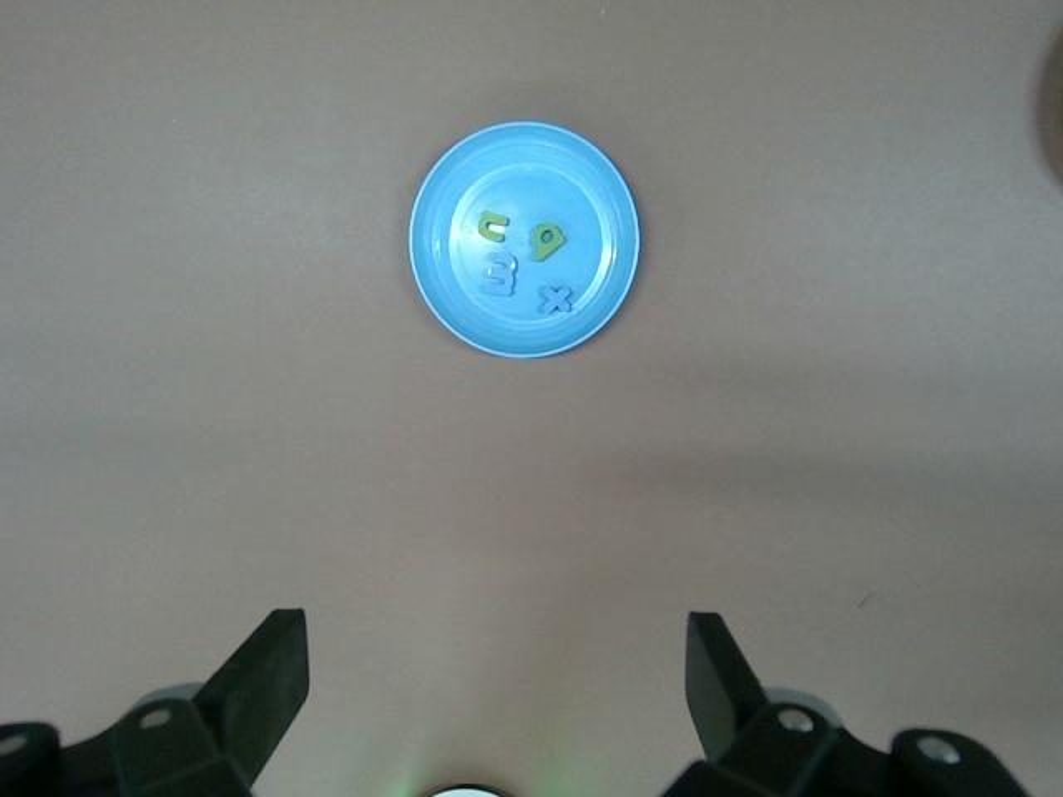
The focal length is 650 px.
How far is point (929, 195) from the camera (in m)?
0.562
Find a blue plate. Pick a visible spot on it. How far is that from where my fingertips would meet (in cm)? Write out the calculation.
Where the fingertips would meet: pixel (496, 649), depth: about 16.4 cm
Blue plate: pixel (519, 163), depth: about 56.3 cm
Ahead = object depth - fingertip depth = 56.3 - 16.4 = 39.9 cm
Right of the fingertips: about -0.5 cm
Down from the fingertips: about -27.4 cm
Straight-line distance = sqrt(ahead^2 + right^2 + down^2) = sqrt(39.9^2 + (-0.5)^2 + (-27.4)^2) = 48.4 cm
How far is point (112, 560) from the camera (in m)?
0.652
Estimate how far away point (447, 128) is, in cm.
56.5
